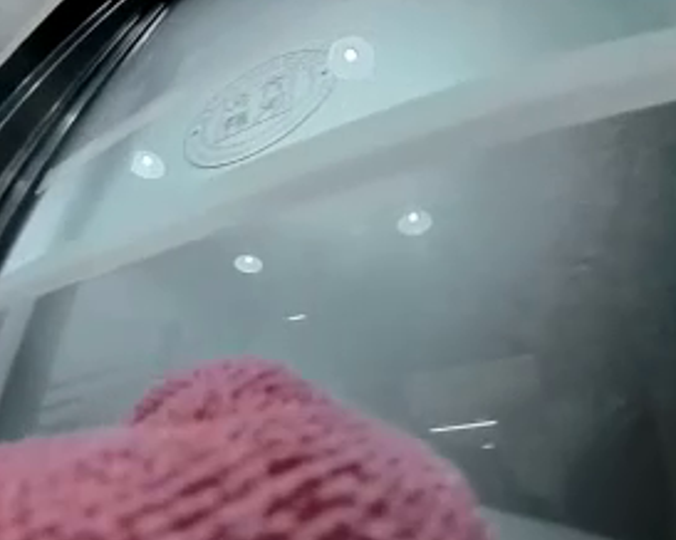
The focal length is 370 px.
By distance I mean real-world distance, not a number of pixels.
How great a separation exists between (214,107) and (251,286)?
19.5 centimetres

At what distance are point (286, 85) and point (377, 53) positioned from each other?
6.7 centimetres

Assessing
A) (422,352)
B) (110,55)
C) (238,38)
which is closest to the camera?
(422,352)

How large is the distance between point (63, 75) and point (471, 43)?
1.817 ft

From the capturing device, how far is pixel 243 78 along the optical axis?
0.288 meters

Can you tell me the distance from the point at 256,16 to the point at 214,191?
0.963 ft

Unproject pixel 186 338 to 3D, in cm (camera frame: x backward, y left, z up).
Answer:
(-15.5, 6.7, -3.1)

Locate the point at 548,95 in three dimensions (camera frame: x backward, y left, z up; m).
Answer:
(-0.149, -0.093, 0.074)

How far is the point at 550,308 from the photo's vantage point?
0.106 meters

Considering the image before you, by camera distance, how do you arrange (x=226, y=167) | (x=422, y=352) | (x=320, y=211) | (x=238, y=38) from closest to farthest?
(x=422, y=352)
(x=320, y=211)
(x=226, y=167)
(x=238, y=38)

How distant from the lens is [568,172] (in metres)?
0.128

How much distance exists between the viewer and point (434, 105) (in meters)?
0.173

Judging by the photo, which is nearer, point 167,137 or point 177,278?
point 177,278

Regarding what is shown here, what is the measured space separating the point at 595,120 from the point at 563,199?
0.044m

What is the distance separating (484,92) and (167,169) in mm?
214

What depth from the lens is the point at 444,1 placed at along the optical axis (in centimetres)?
22.4

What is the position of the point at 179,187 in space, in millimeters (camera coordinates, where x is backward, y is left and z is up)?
(-232, 105, 57)

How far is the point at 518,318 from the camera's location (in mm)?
109

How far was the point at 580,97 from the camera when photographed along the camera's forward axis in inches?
5.59

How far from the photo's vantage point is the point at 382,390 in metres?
0.113

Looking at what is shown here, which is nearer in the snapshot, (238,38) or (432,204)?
(432,204)

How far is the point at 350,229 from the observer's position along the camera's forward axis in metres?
0.154

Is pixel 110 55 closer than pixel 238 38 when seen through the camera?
No
